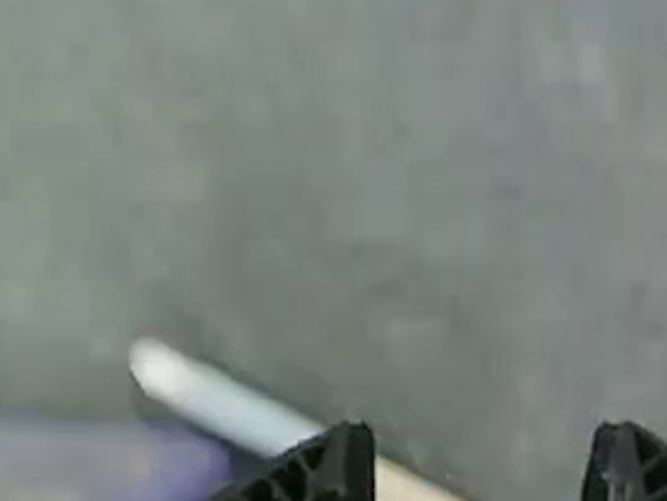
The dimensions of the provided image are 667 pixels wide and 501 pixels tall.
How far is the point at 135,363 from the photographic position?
30.0 centimetres

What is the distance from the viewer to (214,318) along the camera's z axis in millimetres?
302

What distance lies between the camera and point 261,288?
0.302 meters

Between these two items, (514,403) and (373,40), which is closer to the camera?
(514,403)

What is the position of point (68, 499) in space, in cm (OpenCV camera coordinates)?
(-6.5, 6.2, 28.8)

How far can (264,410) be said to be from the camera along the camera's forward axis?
279 mm

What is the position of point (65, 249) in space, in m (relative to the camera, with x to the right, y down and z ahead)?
(-0.074, 0.000, 0.322)

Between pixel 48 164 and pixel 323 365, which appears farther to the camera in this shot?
pixel 48 164

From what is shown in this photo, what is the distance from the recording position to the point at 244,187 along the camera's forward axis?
319mm

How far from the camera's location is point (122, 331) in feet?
1.004

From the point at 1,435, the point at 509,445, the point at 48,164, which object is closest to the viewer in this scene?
the point at 509,445

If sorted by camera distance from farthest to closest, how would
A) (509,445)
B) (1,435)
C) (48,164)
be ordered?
1. (48,164)
2. (1,435)
3. (509,445)

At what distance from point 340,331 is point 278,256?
2.9cm

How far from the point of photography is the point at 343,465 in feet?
0.397

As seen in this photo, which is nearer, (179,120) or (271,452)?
(271,452)

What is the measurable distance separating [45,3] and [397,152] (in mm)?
133

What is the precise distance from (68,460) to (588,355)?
133 mm

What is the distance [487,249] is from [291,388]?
6.2 centimetres

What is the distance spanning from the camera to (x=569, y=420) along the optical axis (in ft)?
0.872

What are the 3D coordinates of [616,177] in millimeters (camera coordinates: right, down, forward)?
(75, -20, 292)

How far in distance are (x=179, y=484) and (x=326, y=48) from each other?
0.439 feet

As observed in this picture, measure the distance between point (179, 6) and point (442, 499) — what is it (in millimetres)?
181

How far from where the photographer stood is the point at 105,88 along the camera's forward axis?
1.138 ft
